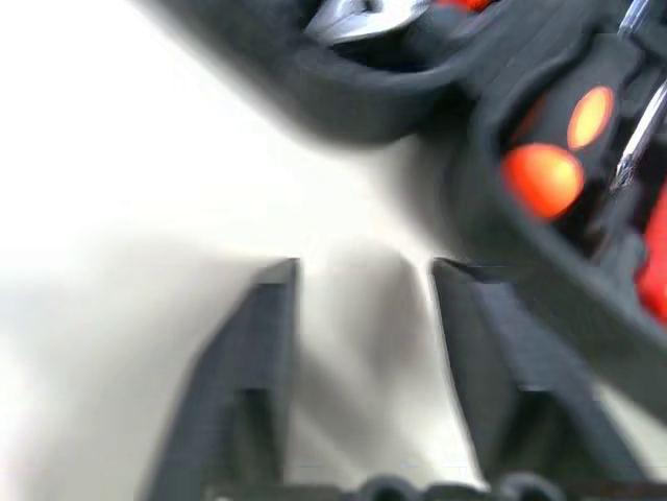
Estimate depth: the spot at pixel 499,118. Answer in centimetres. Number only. 11.3
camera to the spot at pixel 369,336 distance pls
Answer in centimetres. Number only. 10.5
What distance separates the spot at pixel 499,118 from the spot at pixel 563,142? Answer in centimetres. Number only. 2.0
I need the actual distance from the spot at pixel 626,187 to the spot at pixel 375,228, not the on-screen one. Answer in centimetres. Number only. 7.4
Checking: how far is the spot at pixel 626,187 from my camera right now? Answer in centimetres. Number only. 11.8
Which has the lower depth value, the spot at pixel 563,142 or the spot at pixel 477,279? spot at pixel 477,279
